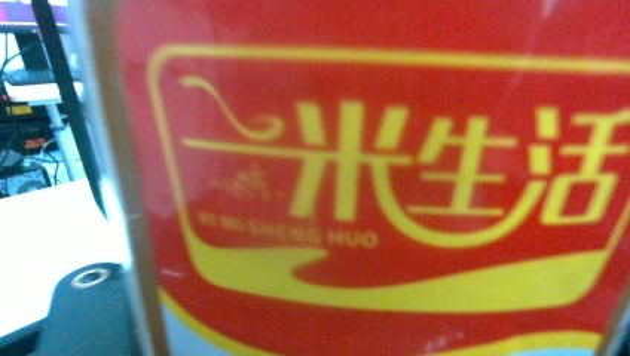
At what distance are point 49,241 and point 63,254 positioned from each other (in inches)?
1.09

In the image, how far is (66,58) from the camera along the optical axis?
26.7 cm

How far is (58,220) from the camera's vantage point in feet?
0.939

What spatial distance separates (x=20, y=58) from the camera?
1.259 meters

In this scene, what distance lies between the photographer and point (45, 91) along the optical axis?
1.005m

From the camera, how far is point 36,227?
276 mm

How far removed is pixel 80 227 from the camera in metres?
0.278

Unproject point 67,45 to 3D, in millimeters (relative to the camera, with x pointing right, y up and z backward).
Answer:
(-205, 110, -264)

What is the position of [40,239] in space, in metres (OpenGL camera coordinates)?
(-0.224, -0.050, -0.261)

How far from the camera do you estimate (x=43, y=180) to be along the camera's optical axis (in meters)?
1.220

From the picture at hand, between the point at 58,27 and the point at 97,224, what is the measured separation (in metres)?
0.165

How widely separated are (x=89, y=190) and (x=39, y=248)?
0.102 m

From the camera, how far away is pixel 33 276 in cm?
22.3

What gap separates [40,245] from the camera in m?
0.254

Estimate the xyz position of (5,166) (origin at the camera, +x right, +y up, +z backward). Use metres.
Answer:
(-1.127, 0.042, -1.164)
